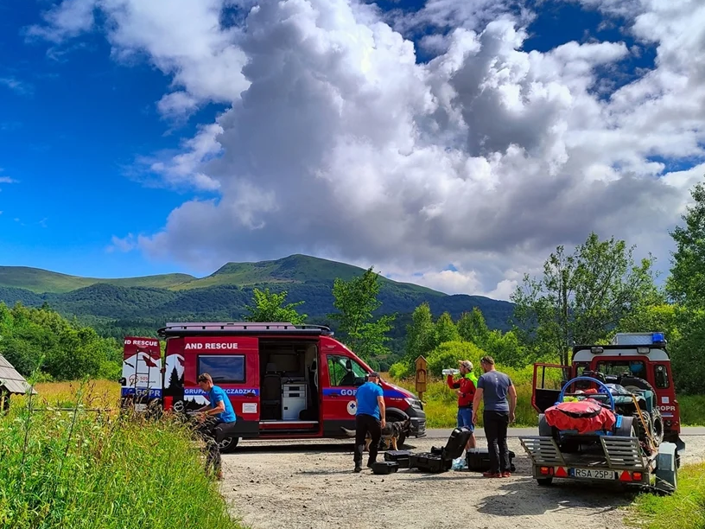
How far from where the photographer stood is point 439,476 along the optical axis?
11.2 meters

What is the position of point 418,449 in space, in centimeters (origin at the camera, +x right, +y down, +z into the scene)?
(145, 412, 1507)

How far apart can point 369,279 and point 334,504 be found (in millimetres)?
33687

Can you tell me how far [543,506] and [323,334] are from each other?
7.78 meters

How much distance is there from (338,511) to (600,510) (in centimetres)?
332

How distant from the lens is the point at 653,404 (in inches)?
471

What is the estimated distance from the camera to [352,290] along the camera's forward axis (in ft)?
138

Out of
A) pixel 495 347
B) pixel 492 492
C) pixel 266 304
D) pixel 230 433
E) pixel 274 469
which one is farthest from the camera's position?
pixel 495 347

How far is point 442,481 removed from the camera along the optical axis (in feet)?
35.3

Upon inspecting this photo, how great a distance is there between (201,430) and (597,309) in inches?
1127

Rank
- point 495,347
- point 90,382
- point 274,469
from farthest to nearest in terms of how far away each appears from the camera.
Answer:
point 495,347, point 274,469, point 90,382

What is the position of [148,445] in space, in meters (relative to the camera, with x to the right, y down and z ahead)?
(-1.99, 1.76, 6.33)

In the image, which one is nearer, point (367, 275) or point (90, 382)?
point (90, 382)

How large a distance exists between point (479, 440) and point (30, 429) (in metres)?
13.8

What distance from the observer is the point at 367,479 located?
1108 centimetres

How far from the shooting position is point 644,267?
34.8 m

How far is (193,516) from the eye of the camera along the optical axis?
20.3 ft

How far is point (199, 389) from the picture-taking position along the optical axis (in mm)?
14708

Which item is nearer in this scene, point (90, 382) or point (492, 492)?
point (90, 382)

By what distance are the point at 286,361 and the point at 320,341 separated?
95.6 inches

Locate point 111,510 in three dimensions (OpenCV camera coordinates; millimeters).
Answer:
(-1683, 1715, 4509)

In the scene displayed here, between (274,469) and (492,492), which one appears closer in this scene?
(492,492)

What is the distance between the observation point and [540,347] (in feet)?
117
